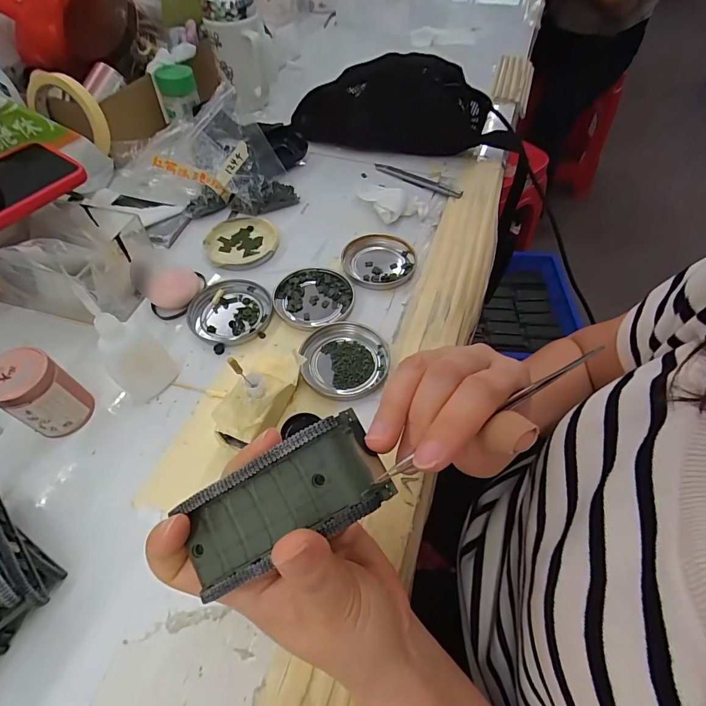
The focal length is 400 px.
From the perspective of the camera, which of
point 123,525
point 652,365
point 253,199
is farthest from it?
point 253,199

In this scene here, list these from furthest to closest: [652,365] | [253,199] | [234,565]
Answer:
[253,199]
[652,365]
[234,565]

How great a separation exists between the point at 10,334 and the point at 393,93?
1.724ft

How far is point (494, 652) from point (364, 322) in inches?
11.40

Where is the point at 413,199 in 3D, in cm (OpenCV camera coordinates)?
(7.2, -18.4, 47.6)

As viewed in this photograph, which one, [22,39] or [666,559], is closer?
[666,559]

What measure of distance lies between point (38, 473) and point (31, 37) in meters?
0.56

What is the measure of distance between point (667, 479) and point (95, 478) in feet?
1.20

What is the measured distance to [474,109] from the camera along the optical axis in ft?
1.80

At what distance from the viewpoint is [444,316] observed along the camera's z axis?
15.14 inches

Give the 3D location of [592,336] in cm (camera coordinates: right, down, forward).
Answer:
(22.9, -1.6, 37.8)

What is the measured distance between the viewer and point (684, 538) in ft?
0.60

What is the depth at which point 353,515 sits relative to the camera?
0.527 feet

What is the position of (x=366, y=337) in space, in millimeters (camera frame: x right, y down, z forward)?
(12, -15, 372)

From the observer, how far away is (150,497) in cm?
28.9

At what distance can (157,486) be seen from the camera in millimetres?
294

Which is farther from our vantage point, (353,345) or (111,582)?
(353,345)

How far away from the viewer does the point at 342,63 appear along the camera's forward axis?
37.32 inches

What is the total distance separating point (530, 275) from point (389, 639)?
1116 millimetres

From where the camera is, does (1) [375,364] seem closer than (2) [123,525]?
No

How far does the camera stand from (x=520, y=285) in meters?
1.12

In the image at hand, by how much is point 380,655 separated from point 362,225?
16.04 inches

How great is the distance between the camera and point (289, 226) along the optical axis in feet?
1.54
